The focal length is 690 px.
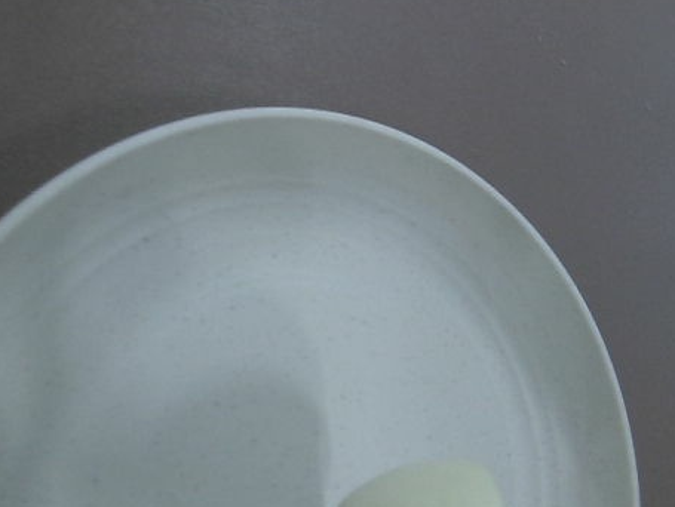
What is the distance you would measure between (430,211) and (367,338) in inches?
1.68

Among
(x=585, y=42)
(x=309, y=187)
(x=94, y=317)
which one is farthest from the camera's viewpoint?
(x=585, y=42)

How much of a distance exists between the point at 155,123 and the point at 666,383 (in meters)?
0.212

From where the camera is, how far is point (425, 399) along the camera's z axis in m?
0.208

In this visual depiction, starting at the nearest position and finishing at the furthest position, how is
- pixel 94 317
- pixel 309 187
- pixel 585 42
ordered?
pixel 94 317, pixel 309 187, pixel 585 42

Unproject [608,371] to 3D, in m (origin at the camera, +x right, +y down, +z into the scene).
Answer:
(0.086, 0.037, 0.215)

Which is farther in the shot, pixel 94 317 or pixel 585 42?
pixel 585 42

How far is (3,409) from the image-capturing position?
0.154 metres

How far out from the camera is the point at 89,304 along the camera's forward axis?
0.552ft

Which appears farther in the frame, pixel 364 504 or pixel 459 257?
pixel 459 257

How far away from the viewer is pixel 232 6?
0.209m

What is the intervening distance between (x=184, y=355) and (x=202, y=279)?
0.020 metres

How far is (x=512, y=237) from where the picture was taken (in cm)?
21.2

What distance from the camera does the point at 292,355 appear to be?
19.2 cm

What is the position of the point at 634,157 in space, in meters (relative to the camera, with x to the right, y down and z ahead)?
(0.126, -0.041, 0.286)

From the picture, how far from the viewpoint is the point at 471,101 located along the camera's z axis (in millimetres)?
248

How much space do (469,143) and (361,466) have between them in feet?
0.386

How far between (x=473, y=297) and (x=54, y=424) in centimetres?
12.2

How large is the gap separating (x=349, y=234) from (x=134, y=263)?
61mm

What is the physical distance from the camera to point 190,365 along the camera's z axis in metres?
0.179

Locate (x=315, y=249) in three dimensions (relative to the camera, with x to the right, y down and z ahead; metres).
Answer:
(-0.006, -0.001, 0.199)

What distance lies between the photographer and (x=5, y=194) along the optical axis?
169 millimetres
